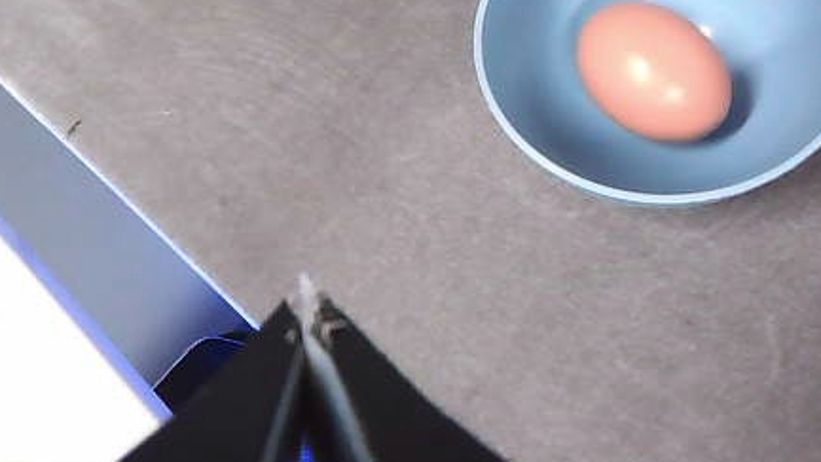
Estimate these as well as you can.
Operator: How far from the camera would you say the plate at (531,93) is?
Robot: Looks like 32.0 cm.
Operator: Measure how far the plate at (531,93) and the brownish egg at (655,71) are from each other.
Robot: Approximately 4.3 cm.
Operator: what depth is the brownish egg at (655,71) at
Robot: Depth: 29.8 cm.
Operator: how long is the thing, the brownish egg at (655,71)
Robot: 5.9 cm or so.
